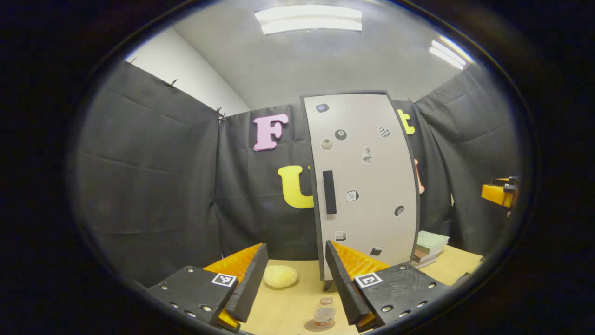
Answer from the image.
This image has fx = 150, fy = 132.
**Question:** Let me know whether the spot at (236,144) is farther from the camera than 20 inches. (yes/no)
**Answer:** Yes

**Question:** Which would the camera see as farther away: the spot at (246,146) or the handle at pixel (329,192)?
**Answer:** The spot at (246,146)

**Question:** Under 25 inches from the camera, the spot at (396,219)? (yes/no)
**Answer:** Yes

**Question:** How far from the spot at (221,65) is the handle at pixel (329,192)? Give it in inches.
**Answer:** Approximately 99 inches

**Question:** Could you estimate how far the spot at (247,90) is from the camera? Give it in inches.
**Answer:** Approximately 91 inches

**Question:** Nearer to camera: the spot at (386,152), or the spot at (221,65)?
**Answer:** The spot at (386,152)

